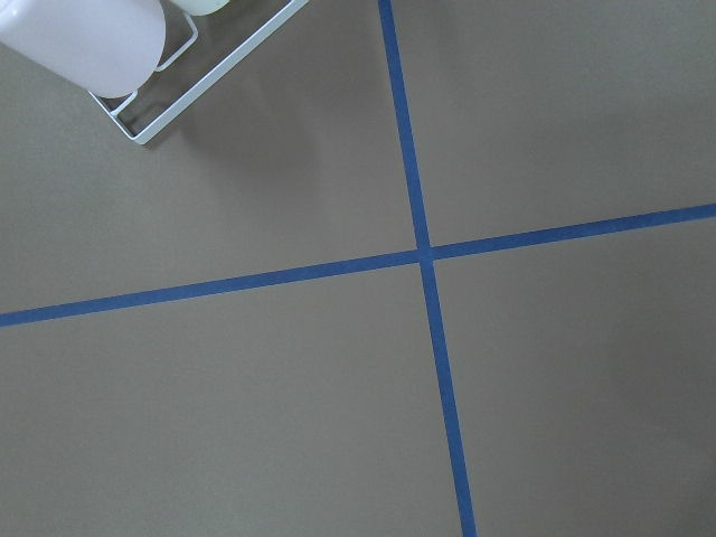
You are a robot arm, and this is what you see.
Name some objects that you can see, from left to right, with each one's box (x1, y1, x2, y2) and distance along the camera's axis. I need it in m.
- white cup: [0, 0, 166, 97]; 0.296 m
- white dish rack: [91, 0, 309, 144]; 0.411 m

